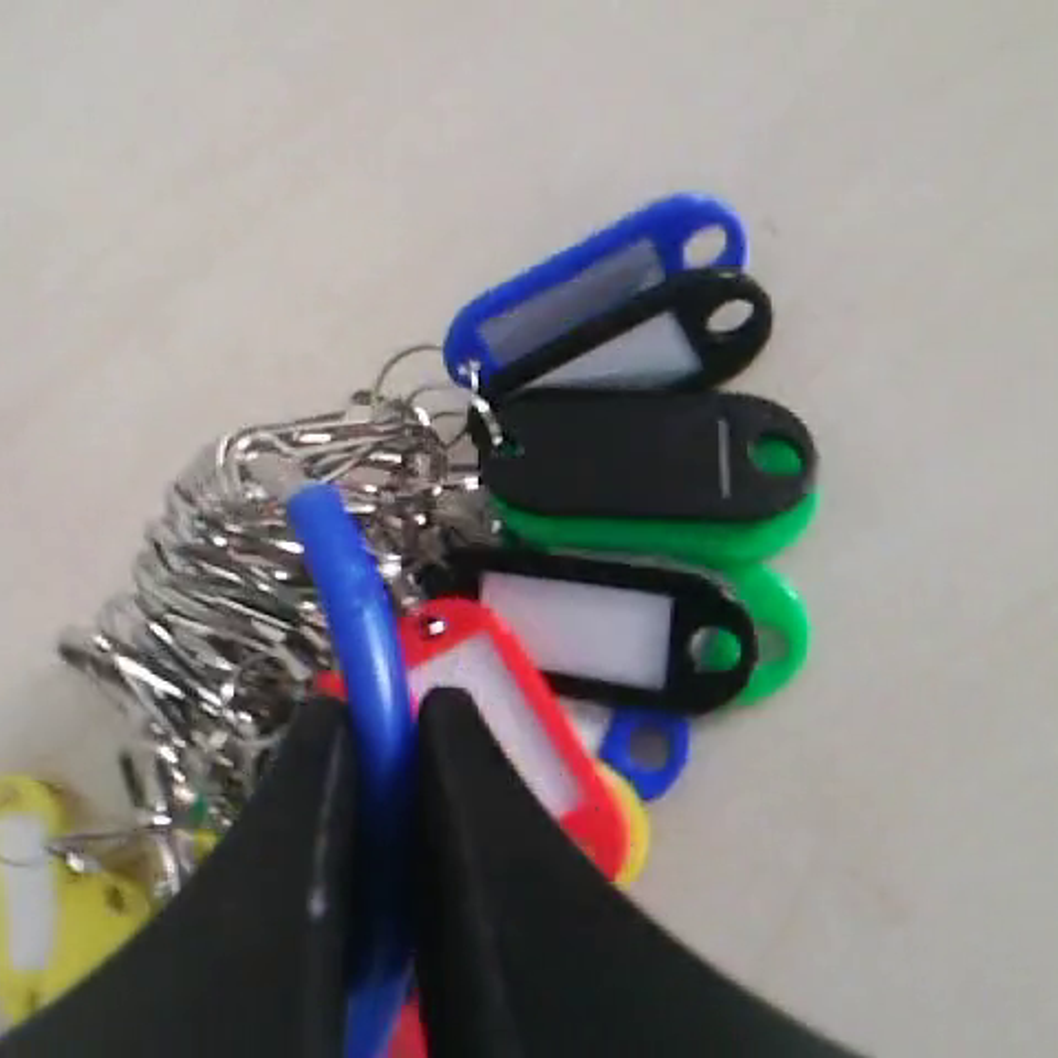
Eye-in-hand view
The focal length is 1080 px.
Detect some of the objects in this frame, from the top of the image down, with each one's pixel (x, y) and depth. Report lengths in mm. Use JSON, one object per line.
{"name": "blue key tag", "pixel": [505, 325], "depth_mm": 169}
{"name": "black key tag", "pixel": [691, 329], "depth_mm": 154}
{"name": "green key tag", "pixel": [719, 479], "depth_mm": 144}
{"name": "green key tag", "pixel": [779, 616], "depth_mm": 152}
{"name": "black key tag", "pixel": [611, 631], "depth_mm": 153}
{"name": "red key tag", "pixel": [455, 642], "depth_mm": 149}
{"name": "yellow key tag", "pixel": [624, 799], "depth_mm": 153}

